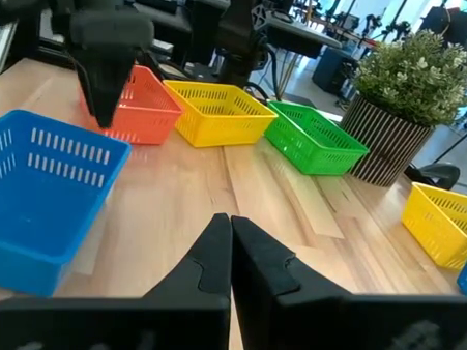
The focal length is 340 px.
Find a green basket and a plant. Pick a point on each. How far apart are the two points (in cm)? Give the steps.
Green basket: pixel (320, 149), depth ≈ 47.2 cm
Plant: pixel (414, 74), depth ≈ 47.8 cm
Gap across the image ≈ 17.5 cm
Depth gap = 47.8 - 47.2 = 0.6 cm
Total distance = √(gap across the image² + depth gap²) = √(17.5² + 0.6²) = 17.5 cm
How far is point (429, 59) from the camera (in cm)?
47.5
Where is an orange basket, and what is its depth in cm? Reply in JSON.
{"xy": [147, 114], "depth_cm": 39.8}
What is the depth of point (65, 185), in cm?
32.5
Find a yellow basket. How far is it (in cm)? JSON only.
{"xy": [442, 233], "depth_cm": 40.7}
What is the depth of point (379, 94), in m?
0.50
